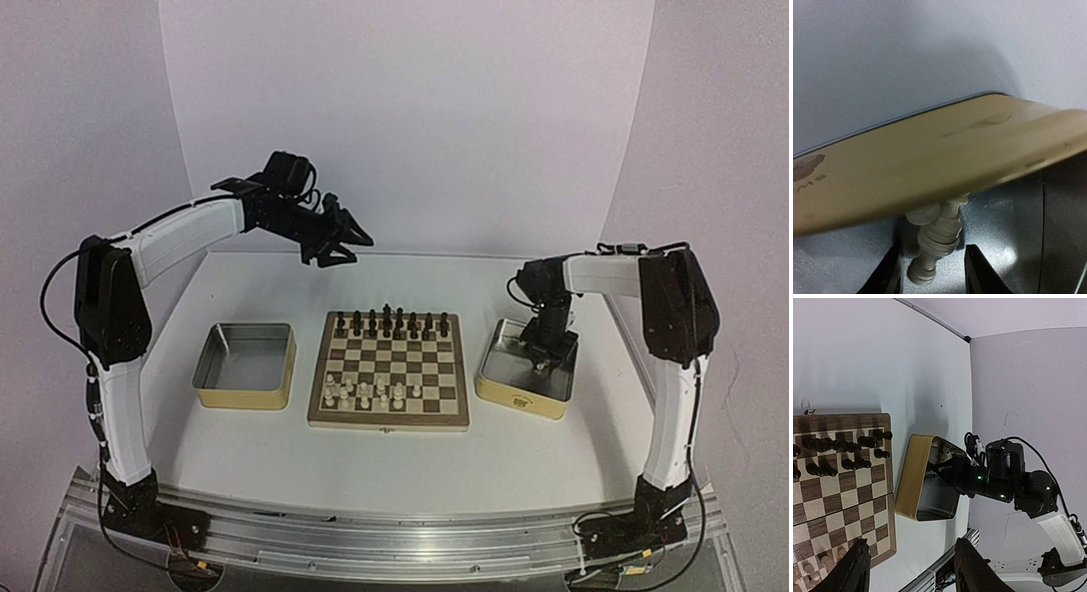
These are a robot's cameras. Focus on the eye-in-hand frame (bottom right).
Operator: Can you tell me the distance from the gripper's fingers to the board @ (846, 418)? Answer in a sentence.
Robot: Right now, the board @ (846, 418) is 24.4 centimetres from the gripper tips.
